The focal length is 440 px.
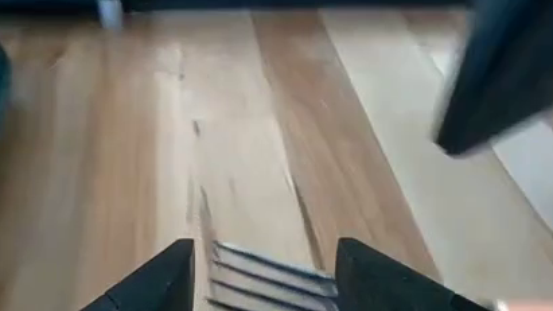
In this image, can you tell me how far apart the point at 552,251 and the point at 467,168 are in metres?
0.05

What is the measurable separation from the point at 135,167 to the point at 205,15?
0.446ft

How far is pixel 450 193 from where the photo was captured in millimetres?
190

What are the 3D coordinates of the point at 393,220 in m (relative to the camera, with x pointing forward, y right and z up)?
(0.176, 0.046, -0.026)

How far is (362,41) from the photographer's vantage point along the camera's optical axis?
0.28m

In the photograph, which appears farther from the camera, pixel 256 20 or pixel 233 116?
pixel 256 20

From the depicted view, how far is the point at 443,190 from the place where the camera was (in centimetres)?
19.1

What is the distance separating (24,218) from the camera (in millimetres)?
153

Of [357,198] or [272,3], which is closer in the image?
[357,198]

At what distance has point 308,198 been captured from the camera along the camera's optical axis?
179mm

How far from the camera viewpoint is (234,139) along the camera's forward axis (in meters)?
0.20

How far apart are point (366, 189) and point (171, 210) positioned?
0.08 m

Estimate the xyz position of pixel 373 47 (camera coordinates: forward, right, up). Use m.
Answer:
(0.270, 0.056, 0.063)

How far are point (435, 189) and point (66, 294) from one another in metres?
0.15

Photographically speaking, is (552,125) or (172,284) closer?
(172,284)

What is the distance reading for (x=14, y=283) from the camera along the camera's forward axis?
135 mm

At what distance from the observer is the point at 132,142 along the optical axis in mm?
189
